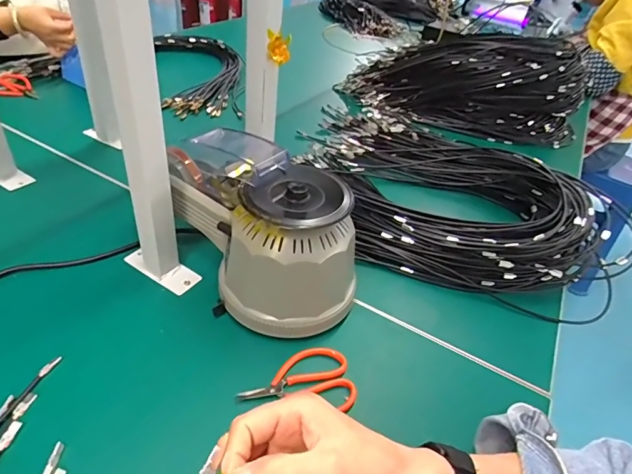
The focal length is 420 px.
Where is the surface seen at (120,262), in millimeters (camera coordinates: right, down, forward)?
(-247, 33, 529)

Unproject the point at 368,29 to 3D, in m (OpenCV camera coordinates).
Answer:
(0.207, -0.823, 1.658)

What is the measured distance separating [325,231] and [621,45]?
4.204 feet

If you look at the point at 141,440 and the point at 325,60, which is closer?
the point at 141,440

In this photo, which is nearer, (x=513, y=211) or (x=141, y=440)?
(x=141, y=440)

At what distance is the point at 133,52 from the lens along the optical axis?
0.352 meters

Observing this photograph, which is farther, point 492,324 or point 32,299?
point 492,324

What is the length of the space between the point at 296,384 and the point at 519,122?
2.826 feet

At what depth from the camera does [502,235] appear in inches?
22.83

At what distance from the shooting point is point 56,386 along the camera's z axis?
1.306 feet

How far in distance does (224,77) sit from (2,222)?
1.990ft

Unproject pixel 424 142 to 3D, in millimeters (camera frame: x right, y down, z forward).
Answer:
(214, -187, 825)

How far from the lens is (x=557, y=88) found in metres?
0.943

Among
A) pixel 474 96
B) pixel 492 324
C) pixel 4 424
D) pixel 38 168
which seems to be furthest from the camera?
pixel 474 96

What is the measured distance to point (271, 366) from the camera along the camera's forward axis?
1.465 feet

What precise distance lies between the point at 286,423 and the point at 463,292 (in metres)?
0.375

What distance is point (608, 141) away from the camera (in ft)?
4.782

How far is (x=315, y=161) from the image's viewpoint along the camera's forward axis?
798mm

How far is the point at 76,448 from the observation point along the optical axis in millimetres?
358

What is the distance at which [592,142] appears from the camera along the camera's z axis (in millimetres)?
1438

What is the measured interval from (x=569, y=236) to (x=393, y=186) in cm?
31.1

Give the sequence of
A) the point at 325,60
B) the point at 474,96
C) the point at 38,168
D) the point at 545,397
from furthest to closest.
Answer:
1. the point at 325,60
2. the point at 474,96
3. the point at 38,168
4. the point at 545,397

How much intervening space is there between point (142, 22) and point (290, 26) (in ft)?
4.817
